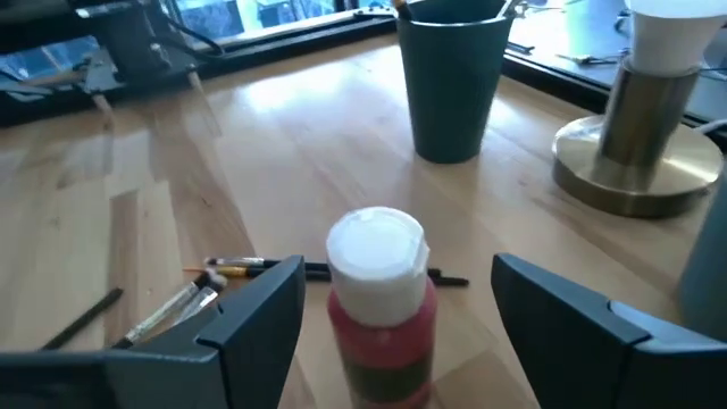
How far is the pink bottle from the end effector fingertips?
About 0.8 in
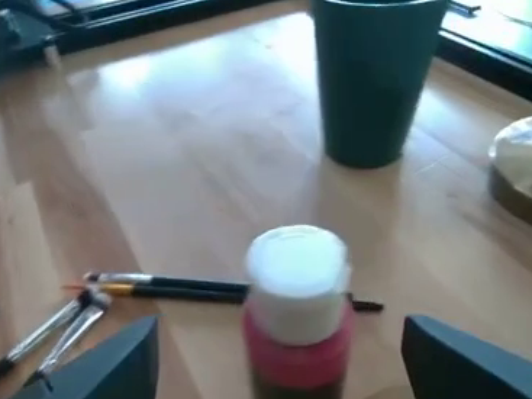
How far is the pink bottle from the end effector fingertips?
About 0.4 in
